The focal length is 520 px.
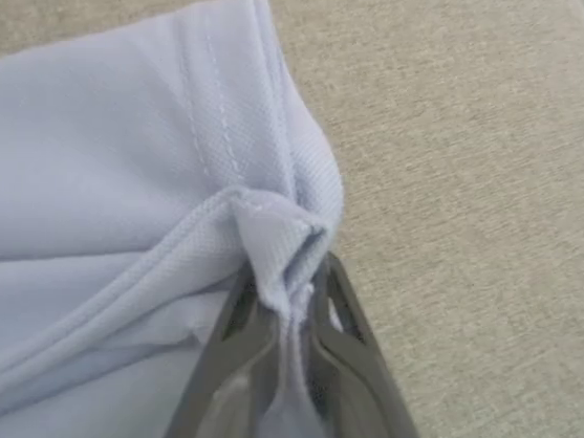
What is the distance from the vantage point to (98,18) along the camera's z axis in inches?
6.58

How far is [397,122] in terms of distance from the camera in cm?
18.2

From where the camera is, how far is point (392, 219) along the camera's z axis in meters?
0.169

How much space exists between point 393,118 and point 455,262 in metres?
0.054

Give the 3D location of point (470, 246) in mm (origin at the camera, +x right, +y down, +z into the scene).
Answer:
(57, 9, 168)

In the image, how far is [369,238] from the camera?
16.5 cm

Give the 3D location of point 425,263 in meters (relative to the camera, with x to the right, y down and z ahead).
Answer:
(0.042, 0.014, 0.165)

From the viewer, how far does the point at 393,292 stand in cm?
16.0

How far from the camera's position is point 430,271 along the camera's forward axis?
0.164 metres

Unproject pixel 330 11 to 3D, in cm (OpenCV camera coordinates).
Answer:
(1.4, -7.6, 19.0)

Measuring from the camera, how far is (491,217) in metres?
0.173

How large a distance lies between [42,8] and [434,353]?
164 millimetres

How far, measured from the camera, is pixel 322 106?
0.177 metres

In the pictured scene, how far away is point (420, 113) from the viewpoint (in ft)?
0.603
